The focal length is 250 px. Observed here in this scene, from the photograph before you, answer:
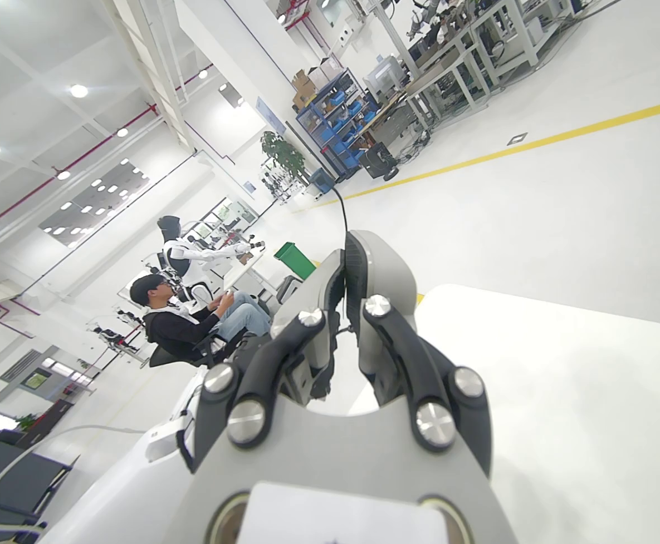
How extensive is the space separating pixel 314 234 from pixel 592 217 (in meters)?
3.286

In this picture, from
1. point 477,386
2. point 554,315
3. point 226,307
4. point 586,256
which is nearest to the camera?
point 477,386

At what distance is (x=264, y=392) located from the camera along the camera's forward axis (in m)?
0.068

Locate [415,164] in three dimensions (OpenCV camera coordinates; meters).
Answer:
(1.148, -1.457, 3.129)

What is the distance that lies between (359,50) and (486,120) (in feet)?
12.368

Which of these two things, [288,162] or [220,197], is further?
[220,197]

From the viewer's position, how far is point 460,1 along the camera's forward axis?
8.817 ft

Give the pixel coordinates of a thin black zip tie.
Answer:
[344,213]

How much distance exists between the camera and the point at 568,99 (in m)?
1.745

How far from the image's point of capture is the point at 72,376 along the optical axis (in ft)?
17.664

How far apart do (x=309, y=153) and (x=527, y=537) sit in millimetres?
5753

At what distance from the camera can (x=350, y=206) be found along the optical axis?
387.4 cm

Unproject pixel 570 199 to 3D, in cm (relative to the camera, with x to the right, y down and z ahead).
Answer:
(129.3, -39.1, 123.2)

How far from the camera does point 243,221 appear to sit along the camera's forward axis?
656.5cm

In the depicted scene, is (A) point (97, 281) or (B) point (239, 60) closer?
(B) point (239, 60)

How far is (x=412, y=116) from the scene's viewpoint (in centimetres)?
381.0

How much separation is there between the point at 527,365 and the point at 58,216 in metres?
7.895

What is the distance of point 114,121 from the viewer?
18.213 feet
